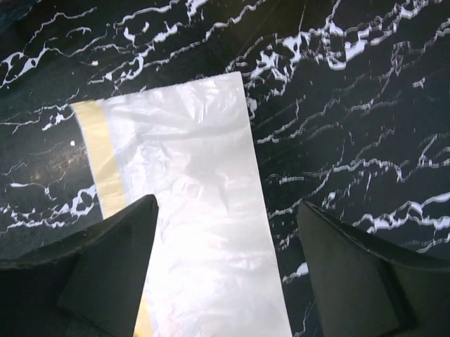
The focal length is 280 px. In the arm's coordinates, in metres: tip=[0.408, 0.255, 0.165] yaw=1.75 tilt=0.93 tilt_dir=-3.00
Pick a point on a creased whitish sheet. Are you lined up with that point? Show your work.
Creased whitish sheet: at (180, 137)
Where the gripper would land, going straight down: (219, 197)
Gap right in the picture: about -0.042 m
Gap up in the picture: about 0.066 m
Picture right, in the arm's axes = (cos(yaw), sin(yaw)) = (cos(1.75), sin(1.75)) = (-0.178, 0.984)
Picture up, in the arm's axes = (-sin(yaw), cos(yaw)) = (-0.984, -0.178)
Move = gap right * picture right + gap up * picture up = -0.042 * (-0.178, 0.984) + 0.066 * (-0.984, -0.178) = (-0.057, -0.053) m
Target = tip + move = (0.408, 0.255) + (-0.057, -0.053) = (0.351, 0.202) m
Length of the move = sqrt((-0.057)^2 + (-0.053)^2) = 0.078 m
Lined up (within 0.02 m)? 0.078 >= 0.02, so no
